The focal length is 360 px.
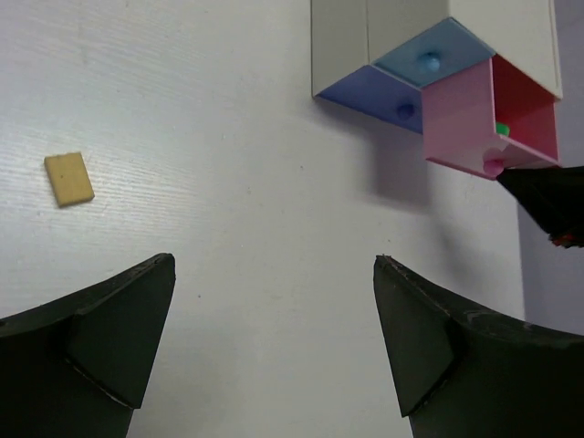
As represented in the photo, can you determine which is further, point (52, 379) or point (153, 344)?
point (153, 344)

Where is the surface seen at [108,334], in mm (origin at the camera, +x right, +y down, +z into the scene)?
(-47, 30, 95)

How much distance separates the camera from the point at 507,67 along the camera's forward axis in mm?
330

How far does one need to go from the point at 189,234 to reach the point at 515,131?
397mm

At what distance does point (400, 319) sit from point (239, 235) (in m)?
0.222

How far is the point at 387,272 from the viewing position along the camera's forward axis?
13.0 cm

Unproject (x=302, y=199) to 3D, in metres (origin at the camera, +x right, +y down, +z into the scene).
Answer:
(0.018, -0.024, 0.369)

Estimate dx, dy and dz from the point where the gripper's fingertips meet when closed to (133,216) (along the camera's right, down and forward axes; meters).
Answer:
(-0.110, -0.021, 0.122)

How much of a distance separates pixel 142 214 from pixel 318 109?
22.4cm

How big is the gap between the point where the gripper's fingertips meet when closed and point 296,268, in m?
0.208

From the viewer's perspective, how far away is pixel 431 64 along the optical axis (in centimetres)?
31.0

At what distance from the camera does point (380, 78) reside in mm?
351

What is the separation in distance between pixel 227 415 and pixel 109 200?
0.198m

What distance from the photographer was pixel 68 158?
0.239 metres

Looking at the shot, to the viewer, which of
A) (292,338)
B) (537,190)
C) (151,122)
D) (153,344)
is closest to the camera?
(153,344)

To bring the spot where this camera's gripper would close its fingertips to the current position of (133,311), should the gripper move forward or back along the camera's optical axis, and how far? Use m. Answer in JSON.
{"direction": "back", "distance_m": 0.039}

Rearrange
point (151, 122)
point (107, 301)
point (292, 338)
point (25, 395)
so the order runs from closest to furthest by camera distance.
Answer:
point (25, 395) < point (107, 301) < point (151, 122) < point (292, 338)

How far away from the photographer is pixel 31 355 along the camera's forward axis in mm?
67

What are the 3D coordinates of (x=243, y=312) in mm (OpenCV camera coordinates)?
(-37, 79, 316)

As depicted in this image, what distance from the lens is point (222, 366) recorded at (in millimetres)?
299

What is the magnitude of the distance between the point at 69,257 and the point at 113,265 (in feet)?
0.094

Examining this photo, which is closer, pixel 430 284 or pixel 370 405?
pixel 430 284

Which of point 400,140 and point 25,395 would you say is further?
point 400,140

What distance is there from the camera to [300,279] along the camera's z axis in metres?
0.357

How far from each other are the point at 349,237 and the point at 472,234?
275 millimetres

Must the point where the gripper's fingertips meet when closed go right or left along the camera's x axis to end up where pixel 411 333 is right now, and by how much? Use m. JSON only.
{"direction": "right", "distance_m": 0.042}

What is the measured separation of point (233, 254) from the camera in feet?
1.037
